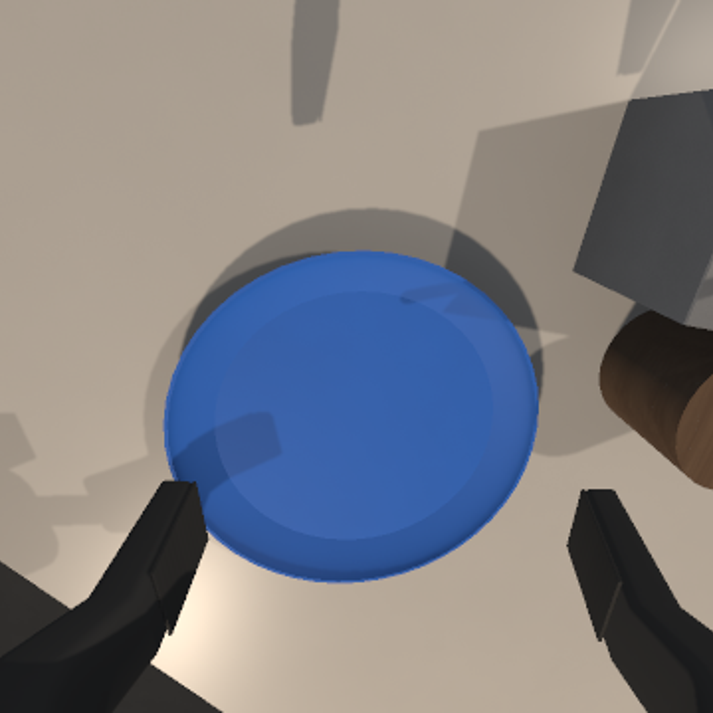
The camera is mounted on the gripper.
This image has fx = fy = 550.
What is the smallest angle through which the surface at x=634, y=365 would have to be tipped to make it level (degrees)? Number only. 90
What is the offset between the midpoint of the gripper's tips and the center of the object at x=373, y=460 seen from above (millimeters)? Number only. 22
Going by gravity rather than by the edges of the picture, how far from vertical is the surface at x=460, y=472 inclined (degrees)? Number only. 89
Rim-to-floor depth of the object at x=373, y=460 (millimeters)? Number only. 8
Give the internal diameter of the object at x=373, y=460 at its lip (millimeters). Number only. 129
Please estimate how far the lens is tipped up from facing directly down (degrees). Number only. 22
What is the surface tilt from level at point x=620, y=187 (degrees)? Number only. 90
